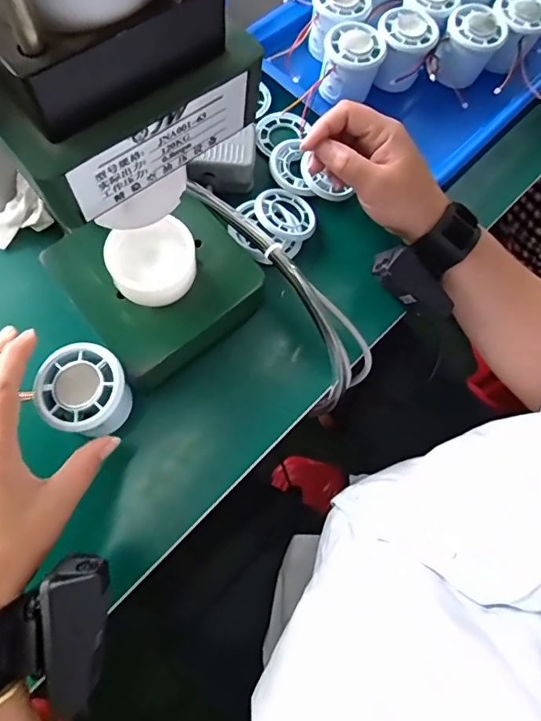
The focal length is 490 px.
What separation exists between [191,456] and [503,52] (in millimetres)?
516

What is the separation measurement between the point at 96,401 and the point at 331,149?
0.807ft

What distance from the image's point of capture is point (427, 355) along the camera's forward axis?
1.945 ft

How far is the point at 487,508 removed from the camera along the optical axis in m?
0.312

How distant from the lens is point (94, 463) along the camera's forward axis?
0.301m

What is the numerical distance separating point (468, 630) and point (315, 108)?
0.413 meters

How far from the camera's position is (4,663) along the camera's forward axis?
24.8 centimetres

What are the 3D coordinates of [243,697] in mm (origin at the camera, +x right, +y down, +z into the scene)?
(-30, 341, 549)

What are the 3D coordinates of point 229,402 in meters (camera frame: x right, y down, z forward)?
(-0.036, 0.034, 0.421)

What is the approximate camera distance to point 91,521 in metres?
0.363

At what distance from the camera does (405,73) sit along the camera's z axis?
456 millimetres

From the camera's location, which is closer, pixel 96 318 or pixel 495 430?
pixel 96 318

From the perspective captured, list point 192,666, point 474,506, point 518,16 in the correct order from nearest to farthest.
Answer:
point 474,506 → point 518,16 → point 192,666

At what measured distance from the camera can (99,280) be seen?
34.5cm

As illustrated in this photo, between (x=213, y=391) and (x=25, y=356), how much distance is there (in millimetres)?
168

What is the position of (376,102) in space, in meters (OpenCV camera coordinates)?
(0.114, -0.278, 0.494)

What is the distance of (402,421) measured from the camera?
0.616 meters

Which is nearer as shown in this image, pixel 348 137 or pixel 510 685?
pixel 510 685

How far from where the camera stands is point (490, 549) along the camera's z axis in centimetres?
27.6

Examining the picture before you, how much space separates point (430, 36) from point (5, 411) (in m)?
0.486

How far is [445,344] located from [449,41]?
1.061ft

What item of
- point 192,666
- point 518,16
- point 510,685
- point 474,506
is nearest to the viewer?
point 510,685

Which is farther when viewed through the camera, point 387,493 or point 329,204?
point 329,204
